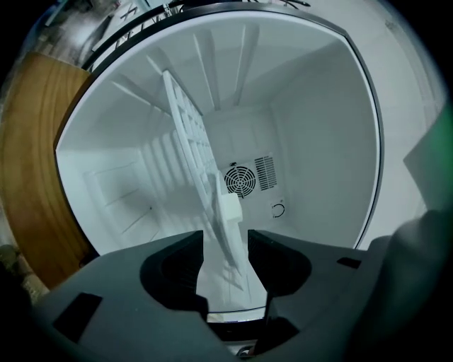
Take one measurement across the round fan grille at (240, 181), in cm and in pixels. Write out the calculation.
True span ≈ 8.5 cm
Endpoints: (235, 167), (246, 195)
Apparent span = √((246 - 235)² + (195 - 167)²) = 30 px
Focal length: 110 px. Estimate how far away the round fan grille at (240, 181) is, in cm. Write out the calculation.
Depth = focal length · true span / apparent span = 110 · 8.5 / 30 = 31.2 cm
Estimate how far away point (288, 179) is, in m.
0.279
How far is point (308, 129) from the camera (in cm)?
16.3
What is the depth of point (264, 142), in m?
0.263
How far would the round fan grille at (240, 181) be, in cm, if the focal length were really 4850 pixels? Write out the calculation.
Depth = focal length · true span / apparent span = 4850 · 8.5 / 30 = 1374.2 cm
